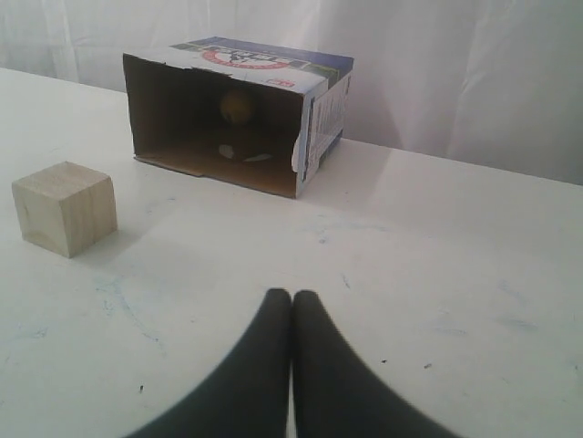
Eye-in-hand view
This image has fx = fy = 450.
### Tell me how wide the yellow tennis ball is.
About 5.5 centimetres across.

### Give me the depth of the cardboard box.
About 66.9 centimetres from the camera.

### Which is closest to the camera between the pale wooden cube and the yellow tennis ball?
It looks like the pale wooden cube is nearer.

